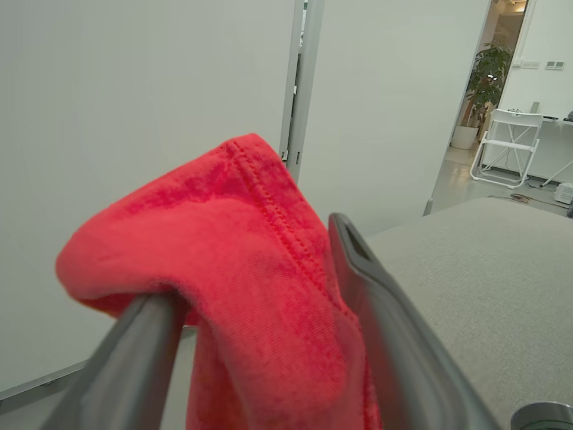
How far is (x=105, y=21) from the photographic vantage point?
1.318 ft

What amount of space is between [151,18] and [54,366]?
682 mm

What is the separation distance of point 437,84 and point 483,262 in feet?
2.661

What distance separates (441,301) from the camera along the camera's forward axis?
48.0cm

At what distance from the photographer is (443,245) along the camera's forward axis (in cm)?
66.0

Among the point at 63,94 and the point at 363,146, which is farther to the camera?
the point at 363,146

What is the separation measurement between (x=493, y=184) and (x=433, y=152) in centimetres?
263.9

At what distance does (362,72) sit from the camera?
2.719ft

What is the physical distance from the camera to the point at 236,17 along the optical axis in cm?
53.8

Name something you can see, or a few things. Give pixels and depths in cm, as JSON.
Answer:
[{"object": "white folding chair", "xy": [507, 143], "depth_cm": 320.0}]

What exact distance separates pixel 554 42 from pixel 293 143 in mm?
3831

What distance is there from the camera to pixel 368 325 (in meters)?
0.077

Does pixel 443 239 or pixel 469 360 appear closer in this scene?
pixel 469 360

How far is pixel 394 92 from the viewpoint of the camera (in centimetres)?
95.8

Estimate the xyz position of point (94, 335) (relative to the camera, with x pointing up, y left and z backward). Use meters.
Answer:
(-0.253, 0.399, -0.574)

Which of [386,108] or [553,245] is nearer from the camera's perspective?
[553,245]

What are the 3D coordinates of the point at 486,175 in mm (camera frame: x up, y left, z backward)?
(469, -2340, -3528)

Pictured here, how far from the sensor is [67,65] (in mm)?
390
